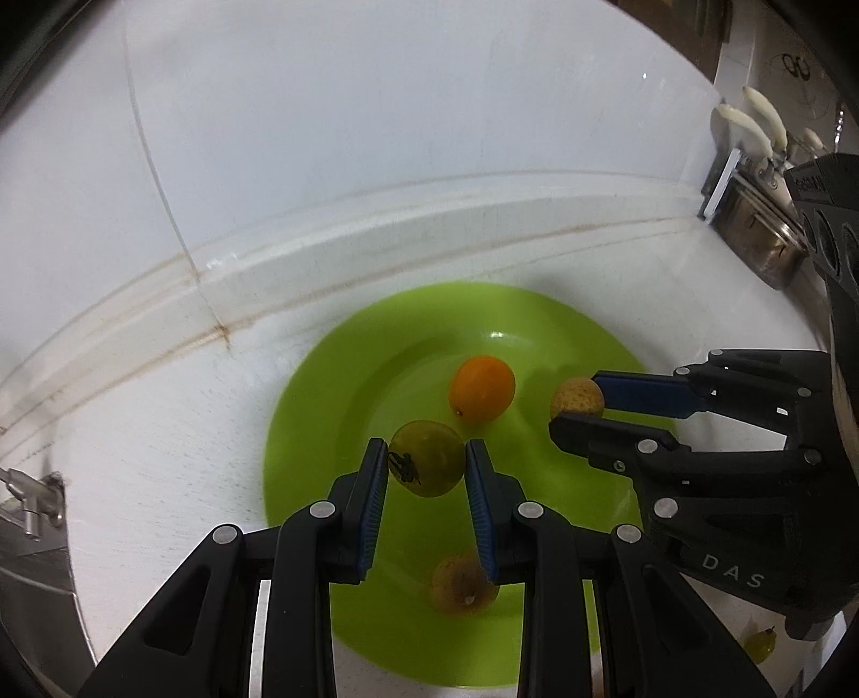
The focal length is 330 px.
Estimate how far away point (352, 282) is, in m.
0.223
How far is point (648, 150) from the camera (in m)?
0.251
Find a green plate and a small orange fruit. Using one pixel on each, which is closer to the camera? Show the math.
Green plate: pixel (383, 371), depth ~ 17.2 cm
Small orange fruit: pixel (481, 393), depth ~ 14.7 cm
Compare the depths: 14.7 < 17.2
Answer: small orange fruit
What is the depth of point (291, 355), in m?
0.189
